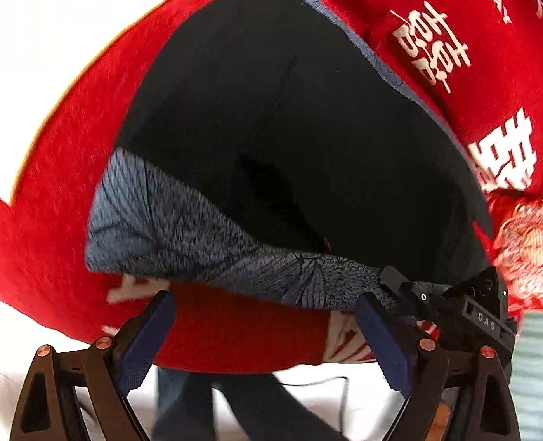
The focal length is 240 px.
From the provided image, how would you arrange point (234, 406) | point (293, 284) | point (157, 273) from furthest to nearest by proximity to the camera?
point (234, 406)
point (293, 284)
point (157, 273)

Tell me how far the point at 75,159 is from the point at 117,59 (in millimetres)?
71

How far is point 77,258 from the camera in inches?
4.16

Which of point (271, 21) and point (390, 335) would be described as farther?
point (271, 21)

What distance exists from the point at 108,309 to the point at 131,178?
89 millimetres

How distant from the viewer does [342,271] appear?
0.465 feet

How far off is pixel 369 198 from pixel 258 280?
107mm

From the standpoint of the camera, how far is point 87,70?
0.322 ft

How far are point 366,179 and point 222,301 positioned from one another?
0.135 meters

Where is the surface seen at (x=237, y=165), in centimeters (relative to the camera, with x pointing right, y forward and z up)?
(-1.7, 11.6, 2.8)

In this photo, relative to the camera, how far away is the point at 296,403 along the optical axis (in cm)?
32.4

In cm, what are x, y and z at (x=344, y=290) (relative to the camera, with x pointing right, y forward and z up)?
(4.7, 14.5, -4.5)

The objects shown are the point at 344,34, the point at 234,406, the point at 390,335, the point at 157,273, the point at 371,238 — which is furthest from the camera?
the point at 234,406

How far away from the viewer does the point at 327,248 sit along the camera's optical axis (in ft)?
0.481

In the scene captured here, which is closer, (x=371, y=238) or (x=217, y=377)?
(x=371, y=238)

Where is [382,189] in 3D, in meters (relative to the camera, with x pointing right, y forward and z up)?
(0.091, 0.180, 0.025)

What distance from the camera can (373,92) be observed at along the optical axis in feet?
0.730

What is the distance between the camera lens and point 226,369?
153mm

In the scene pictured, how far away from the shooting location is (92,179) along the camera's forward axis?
4.20 inches

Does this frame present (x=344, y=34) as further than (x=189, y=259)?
Yes

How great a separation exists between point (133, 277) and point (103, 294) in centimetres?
2.5

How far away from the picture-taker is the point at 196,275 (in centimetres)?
10.0

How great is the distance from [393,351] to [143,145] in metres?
0.130
